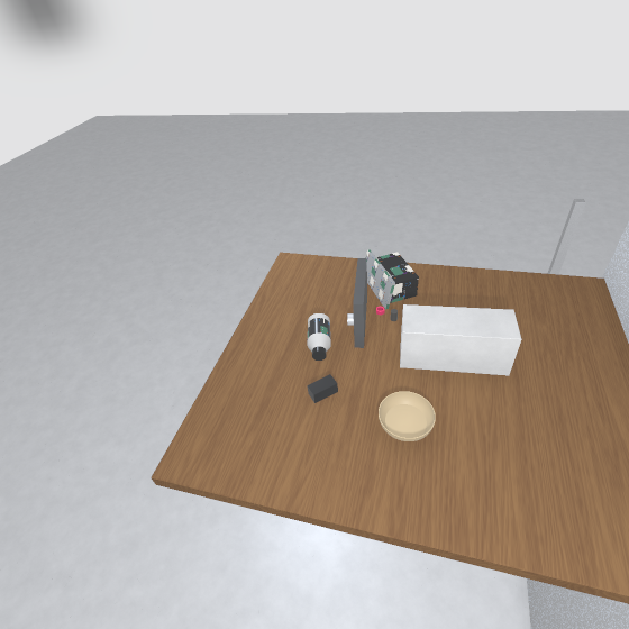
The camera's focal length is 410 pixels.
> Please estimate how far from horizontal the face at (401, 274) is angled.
1 deg
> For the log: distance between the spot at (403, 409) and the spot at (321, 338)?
21.9 centimeters
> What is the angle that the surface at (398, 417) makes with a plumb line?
90 deg
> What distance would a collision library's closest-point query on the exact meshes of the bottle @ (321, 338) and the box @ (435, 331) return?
14.6 centimeters
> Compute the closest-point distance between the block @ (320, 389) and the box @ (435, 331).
13.9 centimeters
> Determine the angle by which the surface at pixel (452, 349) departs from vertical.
0 deg
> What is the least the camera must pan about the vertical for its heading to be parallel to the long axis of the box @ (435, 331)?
75 deg
